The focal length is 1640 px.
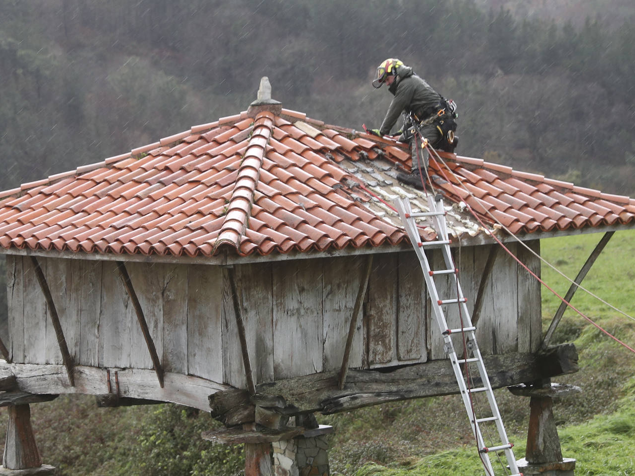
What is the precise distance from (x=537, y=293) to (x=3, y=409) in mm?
23742

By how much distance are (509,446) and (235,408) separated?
1.92 m

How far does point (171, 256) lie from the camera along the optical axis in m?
10.2

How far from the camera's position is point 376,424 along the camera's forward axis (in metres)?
28.2

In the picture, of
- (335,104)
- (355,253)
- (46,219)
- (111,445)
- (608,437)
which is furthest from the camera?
(335,104)

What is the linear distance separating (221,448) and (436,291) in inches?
492

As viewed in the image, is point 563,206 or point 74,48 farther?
point 74,48

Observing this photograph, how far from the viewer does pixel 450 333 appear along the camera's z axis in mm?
11535

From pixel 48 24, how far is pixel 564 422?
1946 inches

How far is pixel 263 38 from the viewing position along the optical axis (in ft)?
235

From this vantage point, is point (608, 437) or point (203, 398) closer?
point (203, 398)

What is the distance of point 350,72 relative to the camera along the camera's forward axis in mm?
70807

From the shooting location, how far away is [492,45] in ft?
237

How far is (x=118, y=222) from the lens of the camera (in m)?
11.7

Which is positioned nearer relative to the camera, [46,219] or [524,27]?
[46,219]

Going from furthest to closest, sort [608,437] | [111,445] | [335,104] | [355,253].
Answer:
[335,104] → [111,445] → [608,437] → [355,253]

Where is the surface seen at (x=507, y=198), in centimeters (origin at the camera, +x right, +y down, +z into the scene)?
(157, -33, 1356)

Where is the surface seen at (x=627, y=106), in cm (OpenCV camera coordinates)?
(1243, -528, 6588)

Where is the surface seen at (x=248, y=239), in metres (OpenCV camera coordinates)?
(-0.41, 0.01, 9.76)

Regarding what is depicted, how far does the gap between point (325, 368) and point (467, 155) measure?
51791 mm

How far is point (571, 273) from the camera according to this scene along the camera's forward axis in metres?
38.3

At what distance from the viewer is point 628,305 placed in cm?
3044

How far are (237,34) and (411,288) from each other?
195 ft
